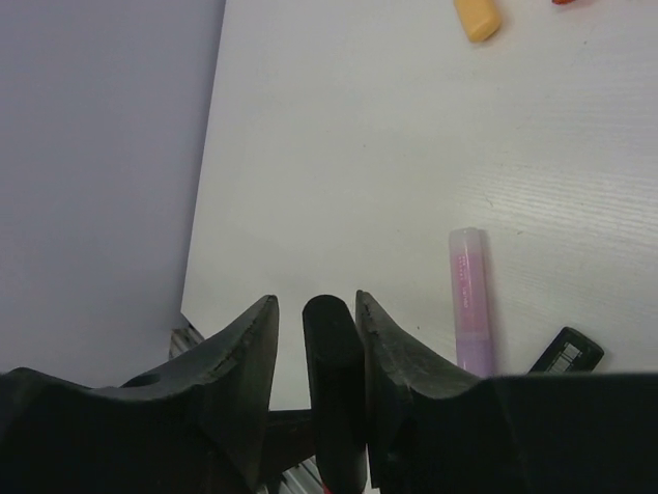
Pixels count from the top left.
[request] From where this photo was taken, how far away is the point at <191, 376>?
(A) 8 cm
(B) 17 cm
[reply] A
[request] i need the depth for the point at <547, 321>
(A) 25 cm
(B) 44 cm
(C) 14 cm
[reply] A
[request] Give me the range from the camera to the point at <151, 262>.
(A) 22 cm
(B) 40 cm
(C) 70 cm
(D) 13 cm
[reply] C
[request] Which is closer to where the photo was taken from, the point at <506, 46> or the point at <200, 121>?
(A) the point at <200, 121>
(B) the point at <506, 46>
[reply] B
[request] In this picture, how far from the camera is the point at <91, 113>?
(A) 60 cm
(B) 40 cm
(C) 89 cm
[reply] A
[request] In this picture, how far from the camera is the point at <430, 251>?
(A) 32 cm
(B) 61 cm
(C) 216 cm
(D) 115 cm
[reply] A
